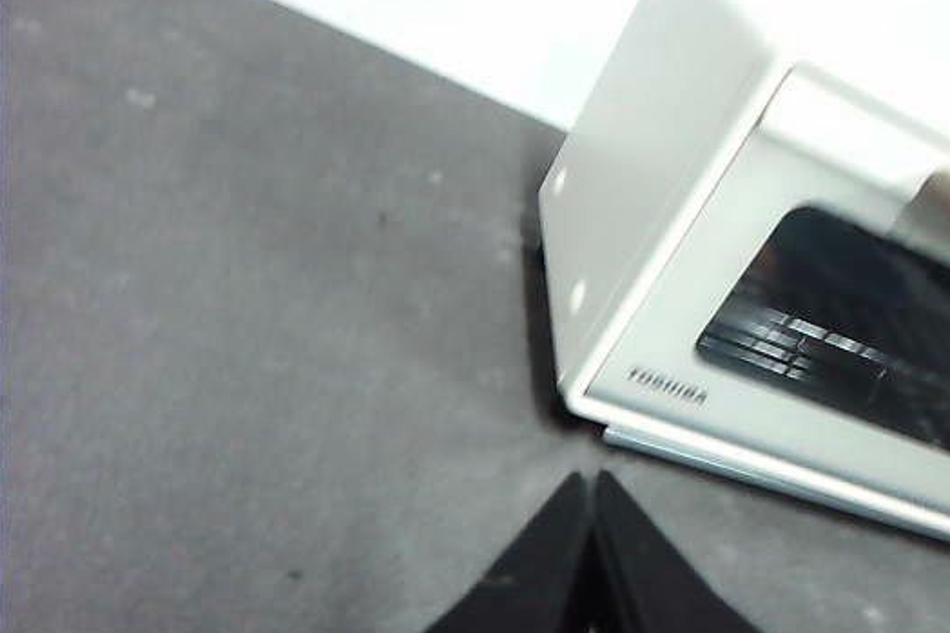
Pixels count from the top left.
How far does the camera sit from the cream Toshiba oven?

0.347 m

Does the end effector need a leftward or rightward shift to align with the cream Toshiba oven?

right

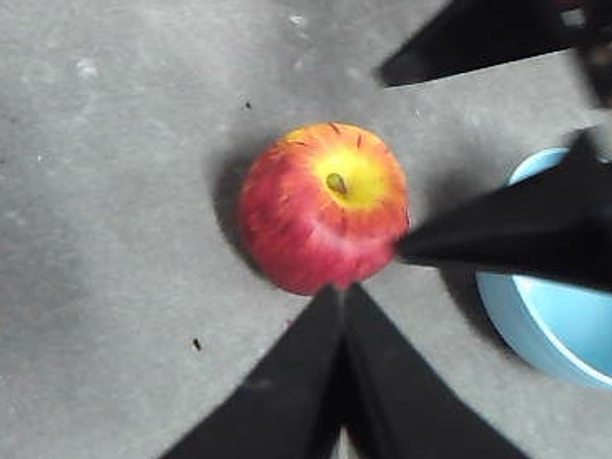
How far does the camera sit from the blue bowl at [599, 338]?

0.392 m

Does the end effector need a leftward or rightward shift to align with the blue bowl?

right

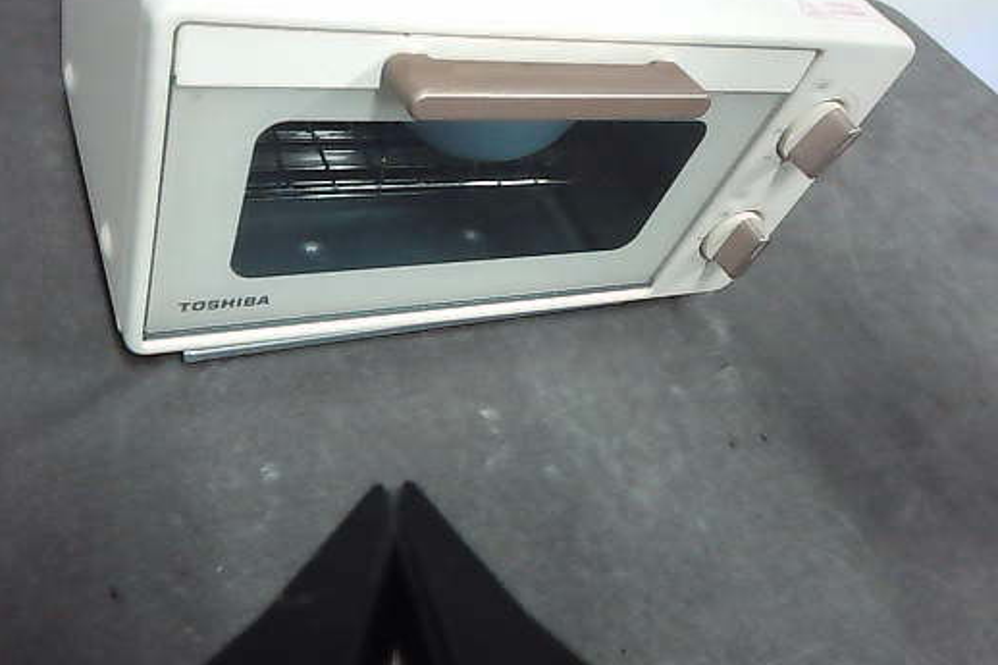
How far does the camera sit from the blue bowl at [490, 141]?

0.375 m

Does the end effector need a leftward or rightward shift to align with the blue bowl?

right

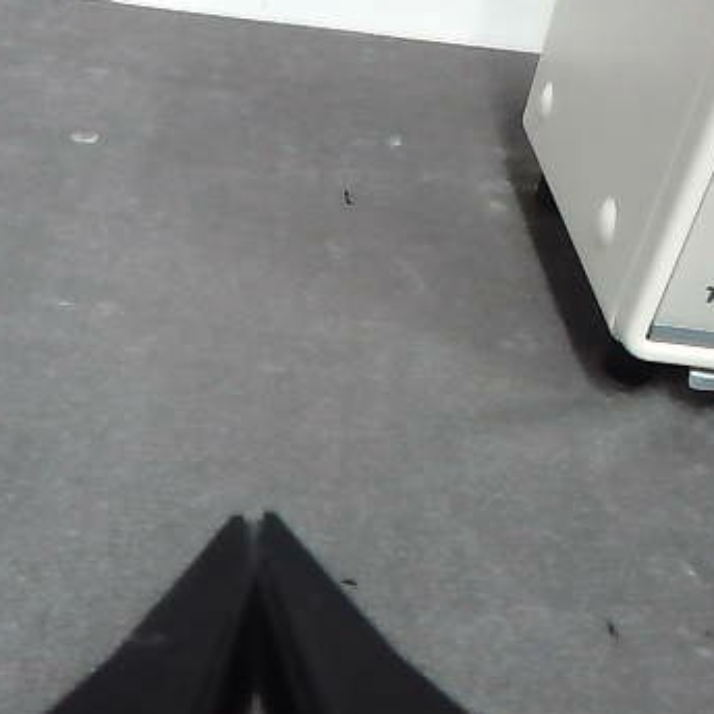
How far does the camera sit from the cream Toshiba oven?

0.289 m

Does the end effector need a leftward or rightward shift to align with the cream Toshiba oven?

right

